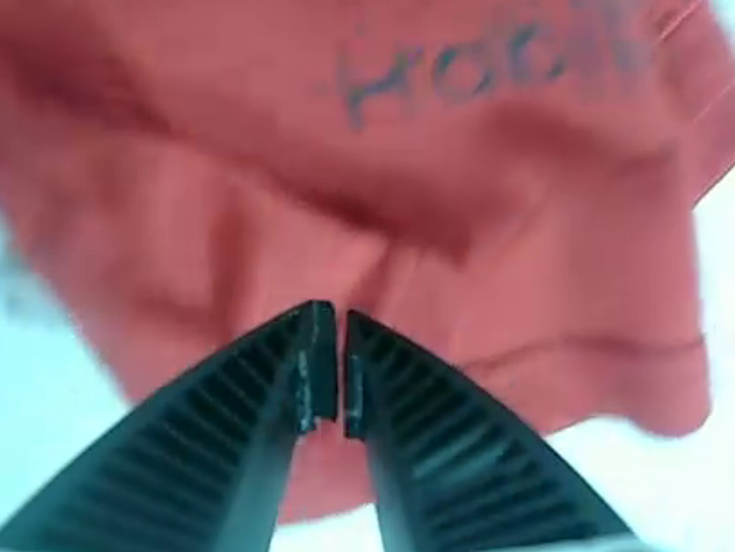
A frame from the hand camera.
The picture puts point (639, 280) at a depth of 20.4 cm.
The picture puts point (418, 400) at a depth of 10.9 cm.
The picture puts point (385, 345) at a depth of 12.3 cm.
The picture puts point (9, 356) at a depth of 20.6 cm.
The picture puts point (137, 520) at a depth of 8.9 cm.
